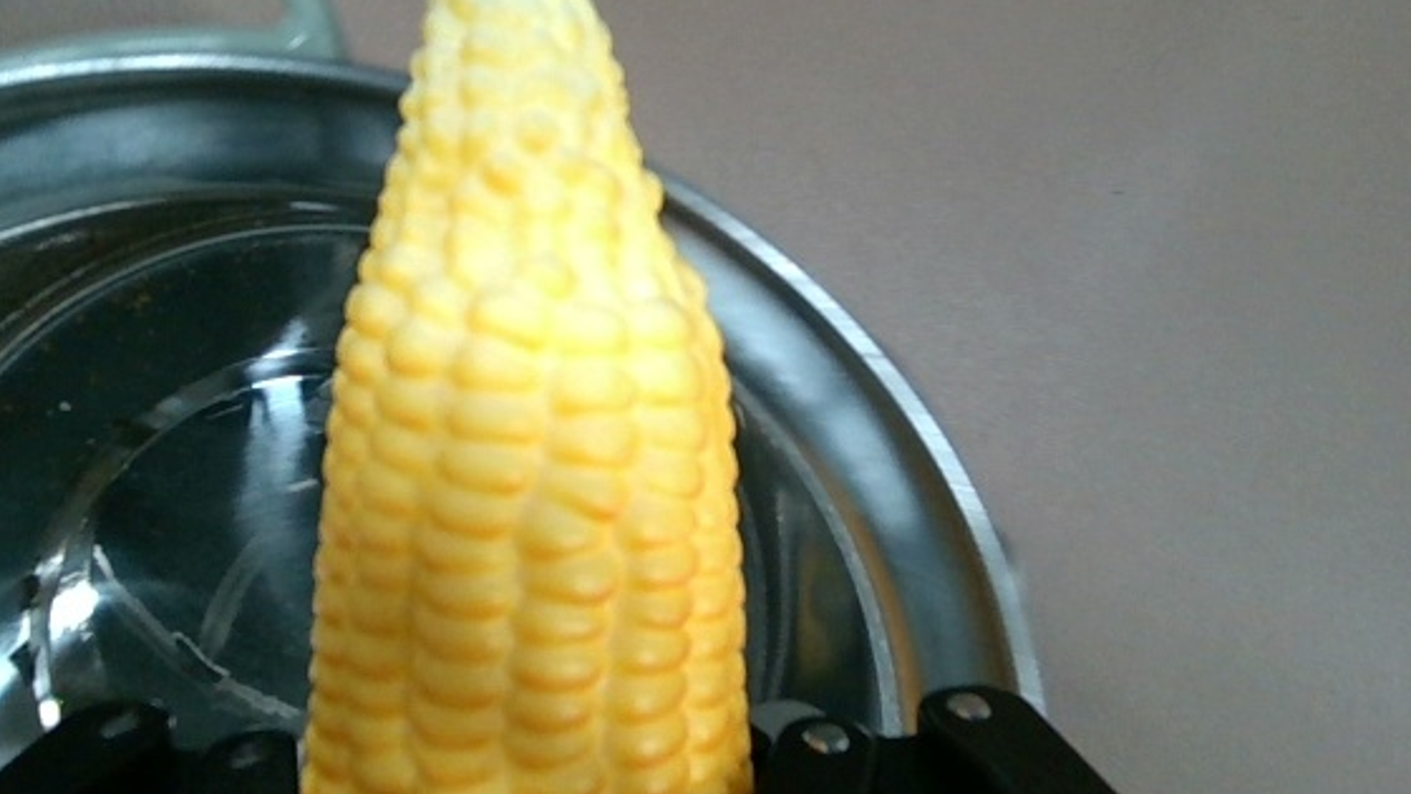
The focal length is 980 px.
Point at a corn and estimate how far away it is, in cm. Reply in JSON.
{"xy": [532, 704], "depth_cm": 9.3}
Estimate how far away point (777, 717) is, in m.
0.123
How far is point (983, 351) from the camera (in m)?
0.292
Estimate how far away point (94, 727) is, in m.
0.114
